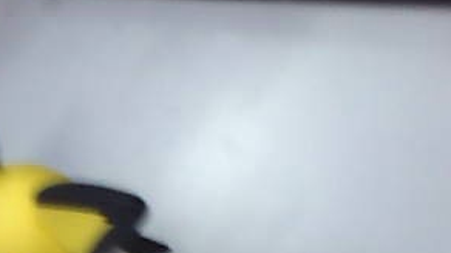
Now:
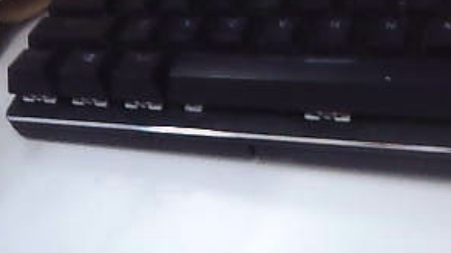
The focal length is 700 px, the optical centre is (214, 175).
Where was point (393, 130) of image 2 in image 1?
out of view
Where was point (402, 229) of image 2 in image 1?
[445, 58]
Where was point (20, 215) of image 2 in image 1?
[40, 64]
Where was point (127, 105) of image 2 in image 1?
out of view
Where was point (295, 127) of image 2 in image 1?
out of view
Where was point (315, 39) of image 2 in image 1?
out of view
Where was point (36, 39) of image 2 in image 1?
out of view
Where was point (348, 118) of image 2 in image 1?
out of view
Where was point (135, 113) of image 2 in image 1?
out of view
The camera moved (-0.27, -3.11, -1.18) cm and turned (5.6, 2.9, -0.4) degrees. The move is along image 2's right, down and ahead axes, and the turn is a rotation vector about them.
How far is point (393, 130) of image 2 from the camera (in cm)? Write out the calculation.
Same point in image 1: out of view, so can't triangulate
Depth by eye ≈ 22.7 cm
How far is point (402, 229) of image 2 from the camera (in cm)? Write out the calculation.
Same point in image 1: (445, 58)
Lens distortion: small
Corrected for the turn = (445, 58) rotated by (-5.6, -2.9, 0.4) degrees = (405, 130)
Disparity in y = 130 − 229 = -99 px
Pixels from centre = 130 − 175 = -45 px
Depth = (focal length × move down − pixels from centre × move ahead) ÷ disparity = (700 × (-3.11) − (-45) × (-1.18)) ÷ (-99) = (-2177 − 53.1) ÷ (-99) = -2230.1 ÷ (-99) = 22.5 cm
